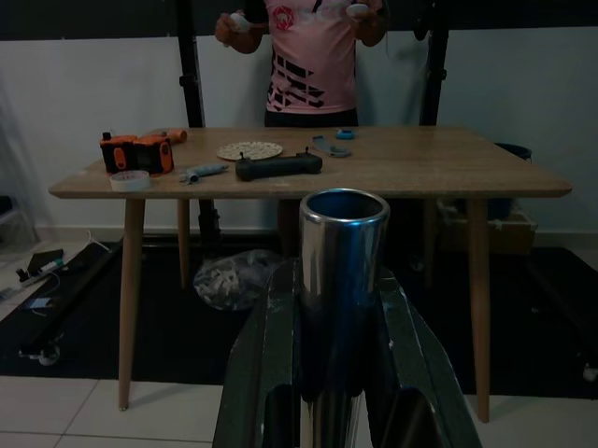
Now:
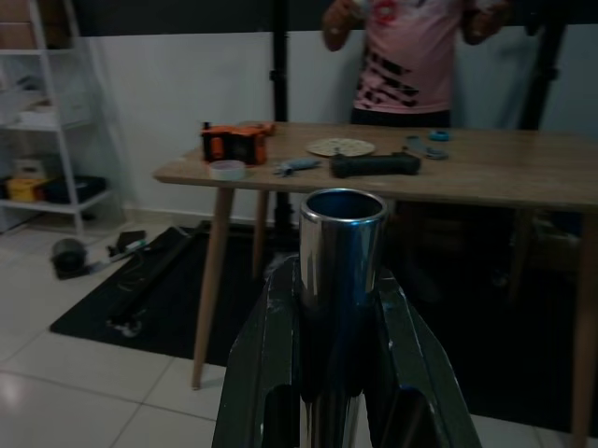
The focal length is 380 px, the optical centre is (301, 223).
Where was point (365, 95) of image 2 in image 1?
[275, 98]
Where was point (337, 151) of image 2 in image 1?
[242, 155]
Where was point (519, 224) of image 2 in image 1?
[425, 211]
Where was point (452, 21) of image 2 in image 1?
[347, 26]
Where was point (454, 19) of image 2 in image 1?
[348, 23]
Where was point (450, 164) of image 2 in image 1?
[352, 161]
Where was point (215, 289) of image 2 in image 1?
[133, 303]
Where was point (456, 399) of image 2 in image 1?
on the gripper
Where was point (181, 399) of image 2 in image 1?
[108, 422]
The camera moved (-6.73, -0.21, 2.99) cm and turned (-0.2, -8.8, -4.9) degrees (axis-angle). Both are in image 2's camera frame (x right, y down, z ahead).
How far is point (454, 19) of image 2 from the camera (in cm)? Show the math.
Same point in image 1: (348, 23)
Lens distortion: small
Without the rotation = (348, 23) rotated by (0.2, 8.8, 4.9) degrees = (427, 22)
Shift in x = 427 − 454 = -27 px
Pixels from centre = 427 − 301 = 126 px
Depth = (focal length × move right − pixels from centre × move ahead) / shift = (380 × (-6.73) − 126 × 2.99) / (-27) = (-2557.4 − 376.74) / (-27) = -2934.14 / (-27) = 108.7 cm
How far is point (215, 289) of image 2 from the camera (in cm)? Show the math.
Same point in image 1: (133, 303)
Lens distortion: small
Without the rotation = (133, 303) rotated by (0.2, 8.8, 4.9) degrees = (193, 286)
Shift in x = 193 − 215 = -22 px
Pixels from centre = 193 − 301 = -108 px
Depth = (focal length × move right − pixels from centre × move ahead) / shift = (380 × (-6.73) − (-108) × 2.99) / (-22) = (-2557.4 − (-322.92)) / (-22) = -2234.48 / (-22) = 101.6 cm
